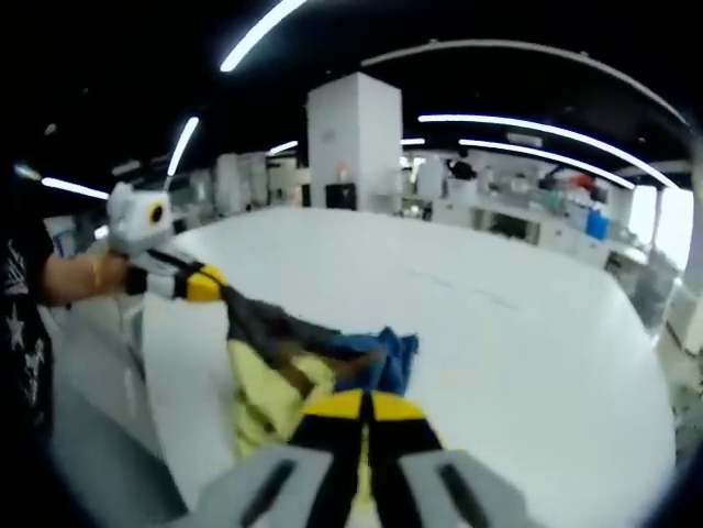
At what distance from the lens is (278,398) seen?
157mm

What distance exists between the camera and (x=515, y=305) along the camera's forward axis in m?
0.400

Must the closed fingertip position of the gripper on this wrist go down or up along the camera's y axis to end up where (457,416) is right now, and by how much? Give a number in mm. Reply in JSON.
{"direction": "down", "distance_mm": 89}

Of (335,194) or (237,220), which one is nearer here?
(237,220)

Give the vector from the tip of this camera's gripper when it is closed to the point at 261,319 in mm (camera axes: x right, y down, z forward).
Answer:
(-114, -20, 94)

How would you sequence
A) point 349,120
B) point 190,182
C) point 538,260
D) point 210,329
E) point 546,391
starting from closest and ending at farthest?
point 546,391
point 210,329
point 538,260
point 349,120
point 190,182

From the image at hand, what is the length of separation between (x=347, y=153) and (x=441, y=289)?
278.0 centimetres

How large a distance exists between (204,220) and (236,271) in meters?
5.419

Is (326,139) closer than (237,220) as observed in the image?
No

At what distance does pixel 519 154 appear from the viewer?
4.503 metres

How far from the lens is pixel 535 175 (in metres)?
4.350

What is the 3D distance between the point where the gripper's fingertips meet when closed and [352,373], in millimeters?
76

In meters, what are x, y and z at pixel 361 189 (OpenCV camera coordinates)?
(0.011, -1.205, 2.750)

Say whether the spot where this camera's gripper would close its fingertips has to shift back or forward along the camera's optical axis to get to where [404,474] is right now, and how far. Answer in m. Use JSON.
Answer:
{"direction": "back", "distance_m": 0.078}

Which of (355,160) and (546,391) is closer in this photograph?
(546,391)

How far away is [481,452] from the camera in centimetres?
16.1

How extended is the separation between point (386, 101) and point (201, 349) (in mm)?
3605

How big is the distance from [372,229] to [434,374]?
30.29 inches

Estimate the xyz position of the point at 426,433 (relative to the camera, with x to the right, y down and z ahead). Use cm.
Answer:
(2.6, 5.8, 7.4)

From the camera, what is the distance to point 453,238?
0.846 metres

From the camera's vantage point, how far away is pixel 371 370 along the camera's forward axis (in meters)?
0.204

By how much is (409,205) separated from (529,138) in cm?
464.3

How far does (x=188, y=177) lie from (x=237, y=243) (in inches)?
224.79

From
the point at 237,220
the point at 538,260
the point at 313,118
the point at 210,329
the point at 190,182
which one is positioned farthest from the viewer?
the point at 190,182

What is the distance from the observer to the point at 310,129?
2.817 metres

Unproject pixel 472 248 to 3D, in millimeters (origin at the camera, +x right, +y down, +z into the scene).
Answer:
(392, -129, 735)

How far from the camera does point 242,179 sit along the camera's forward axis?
5.285 metres
